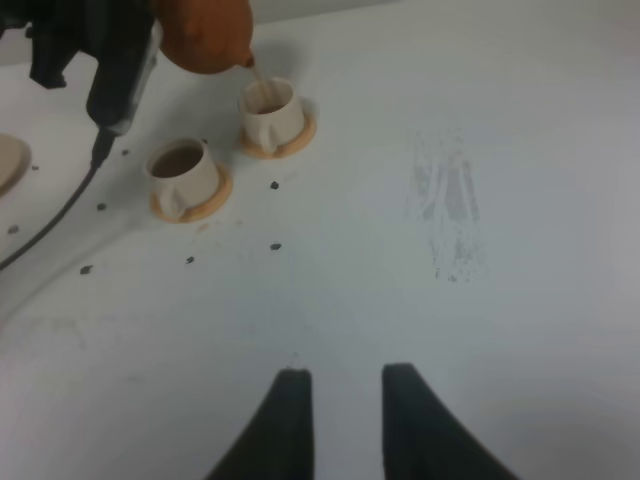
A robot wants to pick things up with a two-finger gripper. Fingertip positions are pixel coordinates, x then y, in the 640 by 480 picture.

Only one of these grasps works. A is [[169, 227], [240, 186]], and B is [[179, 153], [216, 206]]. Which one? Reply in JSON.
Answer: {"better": "B", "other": "slips"}

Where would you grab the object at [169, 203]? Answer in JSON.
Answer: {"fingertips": [[145, 204], [226, 162]]}

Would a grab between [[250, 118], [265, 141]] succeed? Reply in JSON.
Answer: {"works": false, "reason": "too_narrow"}

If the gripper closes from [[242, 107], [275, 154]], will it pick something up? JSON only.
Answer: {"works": true}

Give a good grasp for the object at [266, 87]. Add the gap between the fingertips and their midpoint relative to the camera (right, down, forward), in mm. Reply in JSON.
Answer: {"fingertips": [[234, 133], [313, 110]], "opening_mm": 77, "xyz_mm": [-42, -114, 564]}

